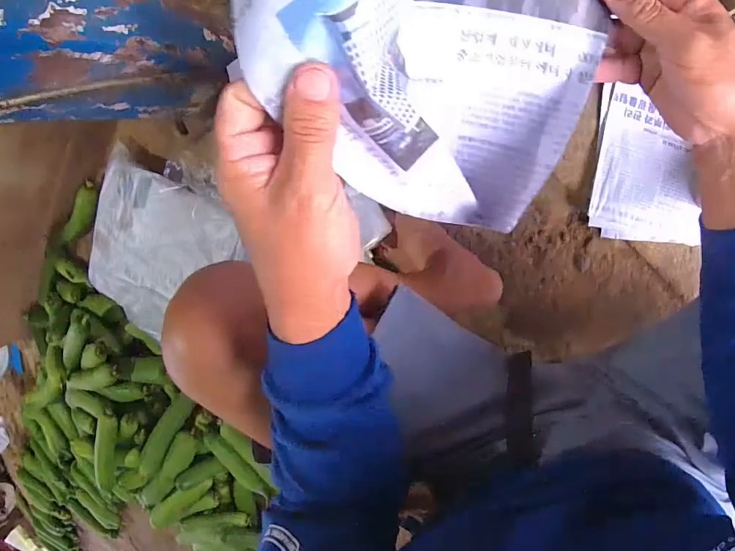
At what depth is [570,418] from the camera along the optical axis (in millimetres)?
369

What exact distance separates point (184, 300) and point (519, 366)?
31.4cm

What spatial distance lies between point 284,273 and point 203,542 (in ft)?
3.650

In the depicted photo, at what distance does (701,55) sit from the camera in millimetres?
177

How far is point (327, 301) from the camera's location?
252 millimetres

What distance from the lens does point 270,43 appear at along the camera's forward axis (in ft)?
0.625

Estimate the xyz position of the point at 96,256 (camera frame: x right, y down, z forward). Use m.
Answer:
(-0.615, -0.051, 0.875)

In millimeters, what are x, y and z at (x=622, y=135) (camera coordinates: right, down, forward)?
(376, -222, 585)

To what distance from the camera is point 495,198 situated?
28.7cm

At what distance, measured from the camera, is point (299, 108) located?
0.653 ft

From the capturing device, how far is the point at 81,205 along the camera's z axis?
34.63 inches

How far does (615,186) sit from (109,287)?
3.285ft

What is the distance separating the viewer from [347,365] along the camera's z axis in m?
0.307

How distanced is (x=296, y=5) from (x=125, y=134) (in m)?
0.812

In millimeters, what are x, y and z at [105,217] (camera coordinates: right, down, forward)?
(-569, -128, 842)

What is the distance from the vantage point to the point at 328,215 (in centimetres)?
22.1
